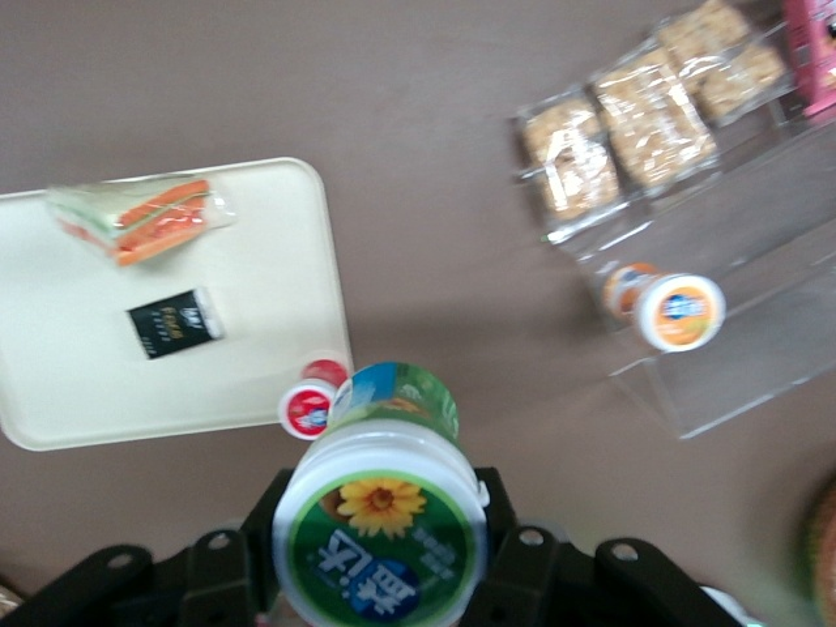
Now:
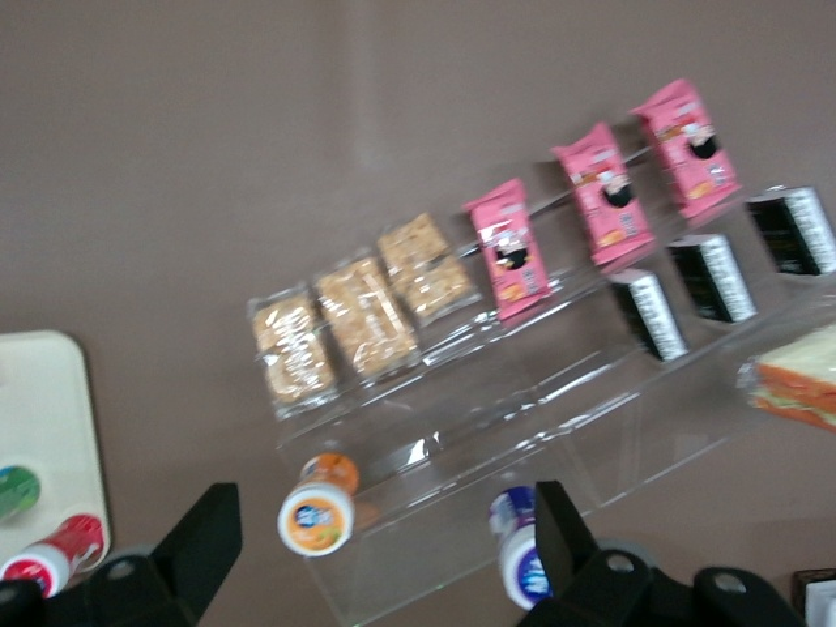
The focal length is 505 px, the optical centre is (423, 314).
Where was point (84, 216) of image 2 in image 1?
[316, 21]
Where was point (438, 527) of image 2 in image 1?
[693, 361]
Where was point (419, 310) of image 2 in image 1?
[721, 106]
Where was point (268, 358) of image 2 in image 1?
[548, 170]
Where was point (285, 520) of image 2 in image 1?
[652, 313]
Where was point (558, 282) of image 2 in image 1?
out of view
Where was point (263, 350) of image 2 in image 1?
[542, 161]
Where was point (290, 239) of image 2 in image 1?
[550, 41]
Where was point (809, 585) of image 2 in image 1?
out of view
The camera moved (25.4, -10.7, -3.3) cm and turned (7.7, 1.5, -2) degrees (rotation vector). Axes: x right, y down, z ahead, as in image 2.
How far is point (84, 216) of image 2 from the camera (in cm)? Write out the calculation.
Same point in image 1: (316, 21)
Lens distortion: small
Corrected for the turn = (316, 21) rotated by (-7.7, -1.5, 2) degrees = (318, 101)
Disparity in x = 318 - 84 = 234 px
Pixels from centre = 318 - 423 = -105 px
Depth = (focal length * move right - pixels from centre * move ahead) / disparity = (505 * 25.4 - (-105) * (-3.3)) / 234 = (12827 - 346.5) / 234 = 12480.5 / 234 = 53.3 cm
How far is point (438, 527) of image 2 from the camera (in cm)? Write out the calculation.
Same point in image 1: (693, 361)
Lens distortion: small
Corrected for the turn = (693, 361) rotated by (-7.7, -1.5, 2) degrees = (679, 439)
Disparity in x = 679 - 438 = 241 px
Pixels from centre = 679 - 423 = 256 px
Depth = (focal length * move right - pixels from centre * move ahead) / disparity = (505 * 25.4 - 256 * (-3.3)) / 241 = (12827 - (-844.8)) / 241 = 13671.8 / 241 = 56.7 cm
